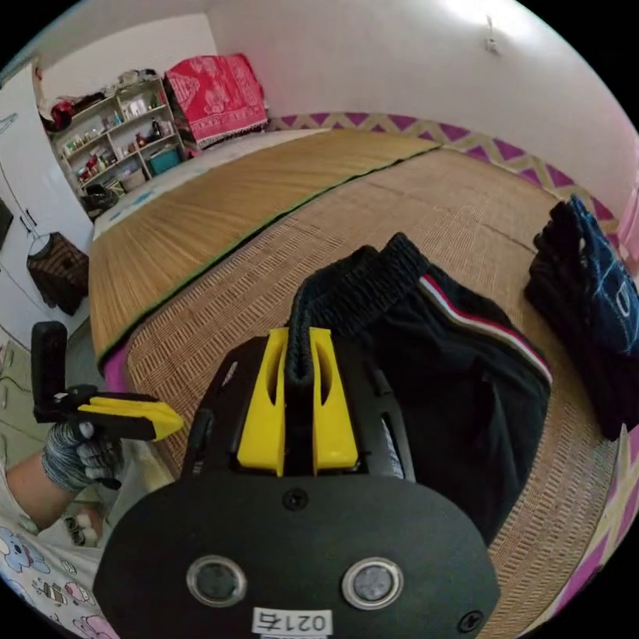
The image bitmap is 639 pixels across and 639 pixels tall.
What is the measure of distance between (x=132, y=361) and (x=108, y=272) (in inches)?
18.35

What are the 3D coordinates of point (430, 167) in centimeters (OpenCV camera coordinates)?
(50.8, -68.4, 78.7)

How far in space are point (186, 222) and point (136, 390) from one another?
0.565 m

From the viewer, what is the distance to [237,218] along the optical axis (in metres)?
0.543

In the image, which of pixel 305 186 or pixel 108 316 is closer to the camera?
pixel 108 316

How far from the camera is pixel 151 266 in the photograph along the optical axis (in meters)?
0.457

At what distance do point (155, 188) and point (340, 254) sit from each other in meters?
1.686

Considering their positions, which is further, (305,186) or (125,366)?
(305,186)

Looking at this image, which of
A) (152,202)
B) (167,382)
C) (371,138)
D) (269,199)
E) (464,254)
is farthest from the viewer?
(371,138)

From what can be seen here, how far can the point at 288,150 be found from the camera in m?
1.077

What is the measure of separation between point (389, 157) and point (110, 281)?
1.221m

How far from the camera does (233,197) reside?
2.162 feet

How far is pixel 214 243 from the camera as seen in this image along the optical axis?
1.566 feet

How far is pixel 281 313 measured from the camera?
0.327 metres

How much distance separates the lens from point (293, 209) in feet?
1.769

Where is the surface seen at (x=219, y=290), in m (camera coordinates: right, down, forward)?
(-0.183, -0.055, 0.372)

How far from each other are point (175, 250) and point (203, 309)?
0.276 meters

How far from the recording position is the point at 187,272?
41.7cm

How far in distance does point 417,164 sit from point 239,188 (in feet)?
2.554

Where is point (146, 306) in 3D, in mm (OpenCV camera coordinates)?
(-353, -31, 364)

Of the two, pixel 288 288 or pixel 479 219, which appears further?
pixel 479 219

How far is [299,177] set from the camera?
70.6 centimetres

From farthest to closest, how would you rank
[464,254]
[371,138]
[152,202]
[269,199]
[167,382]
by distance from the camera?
[371,138] > [152,202] > [269,199] > [464,254] > [167,382]
